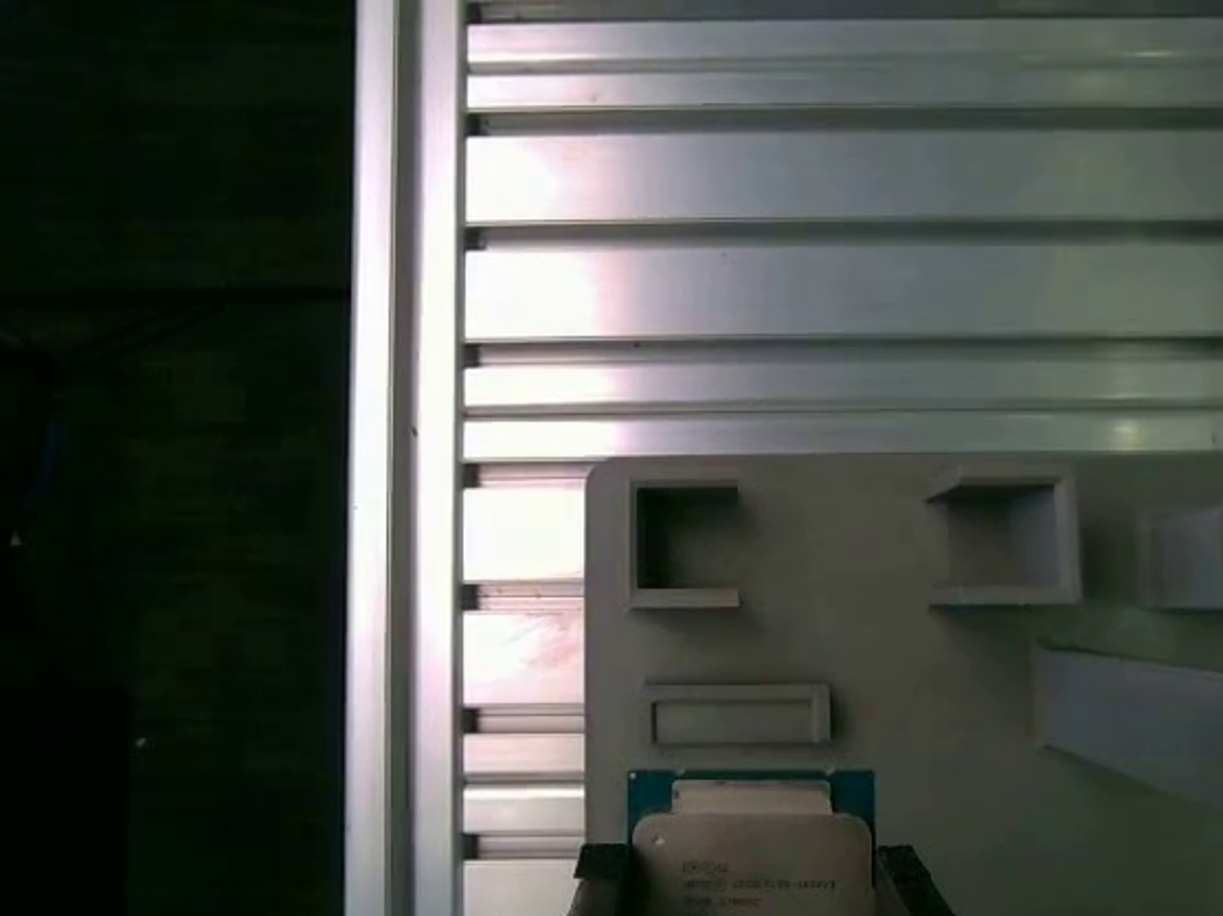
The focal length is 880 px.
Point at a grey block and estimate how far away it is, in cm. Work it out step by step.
Location: (694, 715)
Edges: (651, 716), (828, 716)
Apparent span = 828 − 651 = 177 px
Real span ≈ 5.3 cm
Distance = focal length × real span ÷ apparent span = 880 × 5.3 ÷ 177 = 26.4 cm
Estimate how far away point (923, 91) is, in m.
0.294
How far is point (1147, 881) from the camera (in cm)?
27.1
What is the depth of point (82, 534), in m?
1.128
